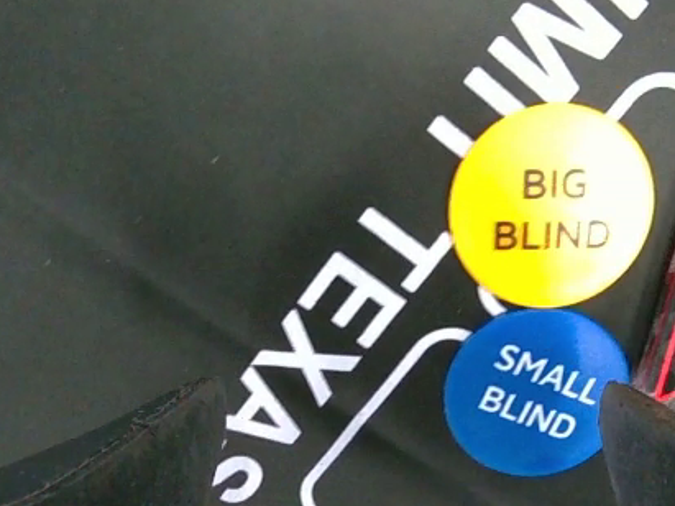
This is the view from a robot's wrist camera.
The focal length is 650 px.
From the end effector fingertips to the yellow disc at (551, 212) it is 2 inches.
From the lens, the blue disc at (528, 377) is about 7 inches away.
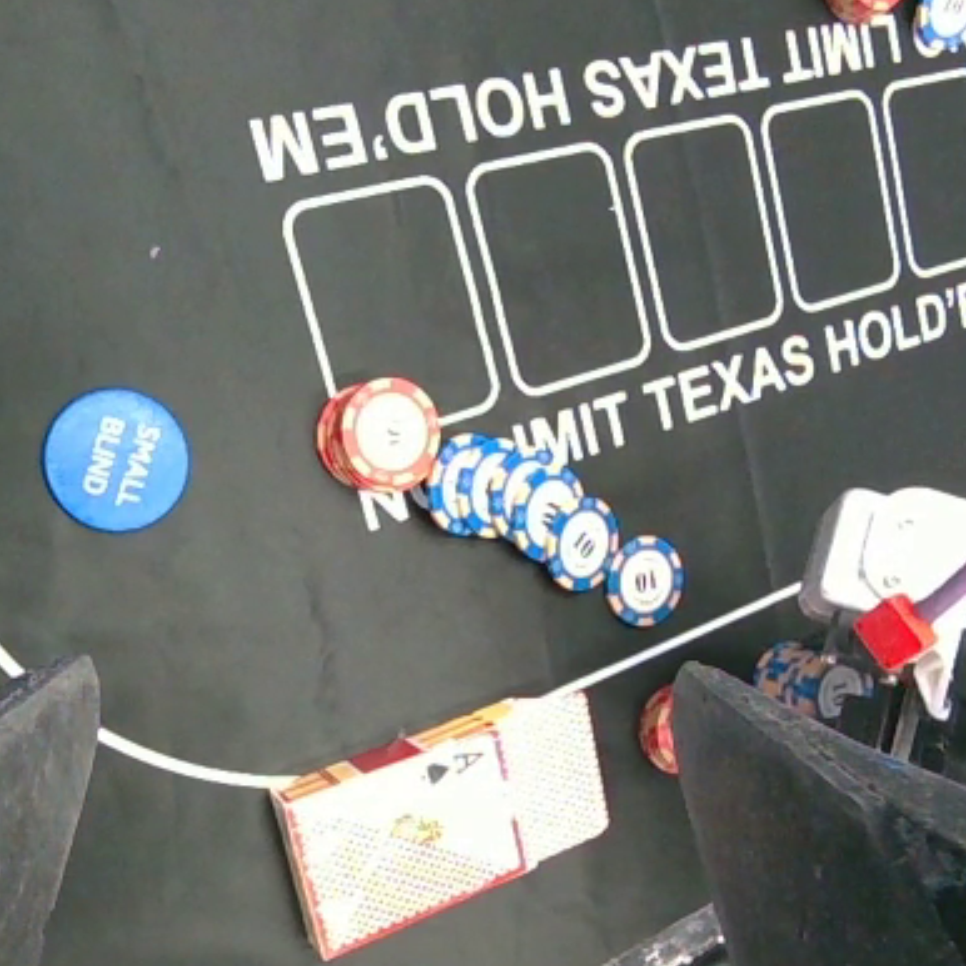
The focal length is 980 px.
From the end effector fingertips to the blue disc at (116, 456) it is 9 inches.
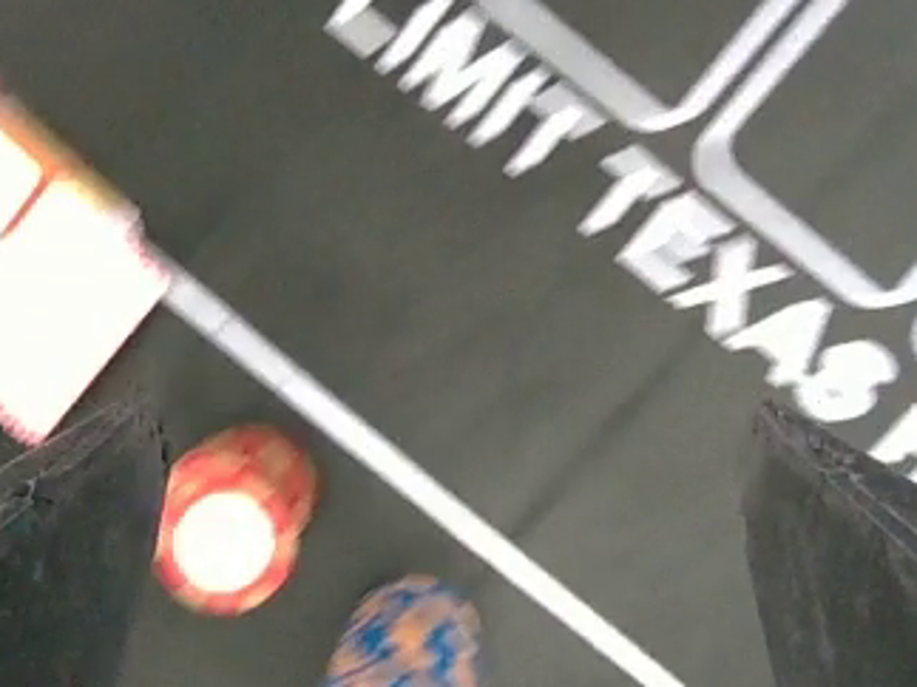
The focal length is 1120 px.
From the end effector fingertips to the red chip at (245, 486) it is 7 inches.
